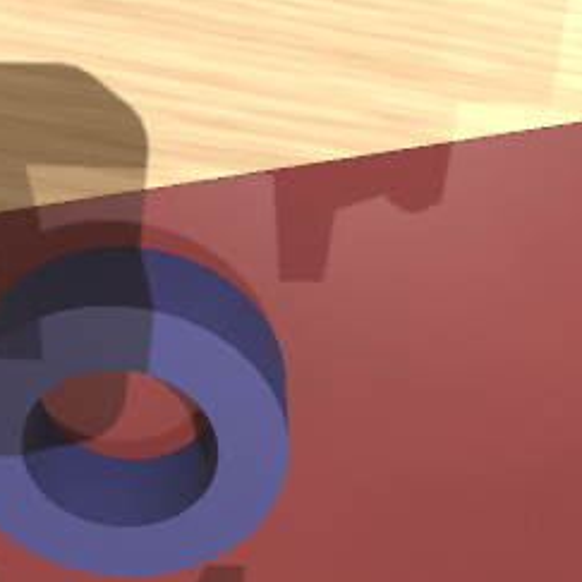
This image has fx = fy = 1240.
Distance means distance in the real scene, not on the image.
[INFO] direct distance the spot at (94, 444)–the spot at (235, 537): 3 cm
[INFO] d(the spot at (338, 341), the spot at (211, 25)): 6 cm
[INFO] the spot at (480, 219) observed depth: 20 cm
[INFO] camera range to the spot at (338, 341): 21 cm
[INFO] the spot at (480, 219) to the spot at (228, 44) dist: 5 cm
